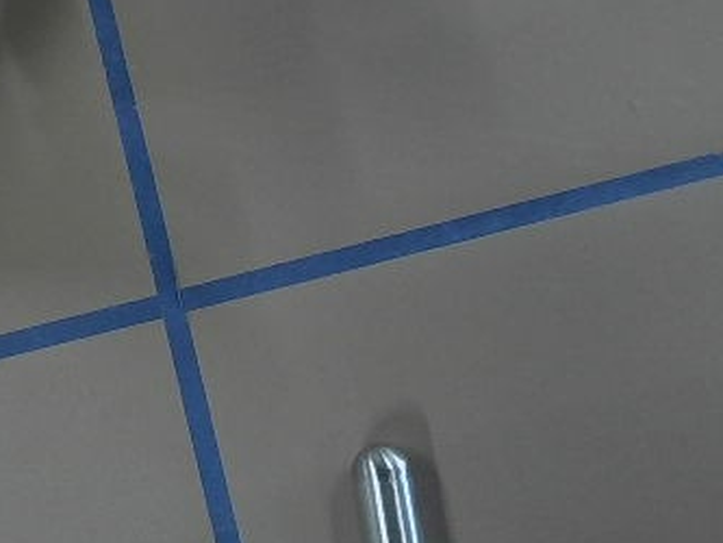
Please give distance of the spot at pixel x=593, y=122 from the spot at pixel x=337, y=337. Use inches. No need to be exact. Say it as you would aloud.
Five inches.
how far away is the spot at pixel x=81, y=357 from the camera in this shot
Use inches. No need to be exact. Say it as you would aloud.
Sixteen inches.
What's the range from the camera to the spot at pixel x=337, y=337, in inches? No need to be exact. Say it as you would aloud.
Seventeen inches.
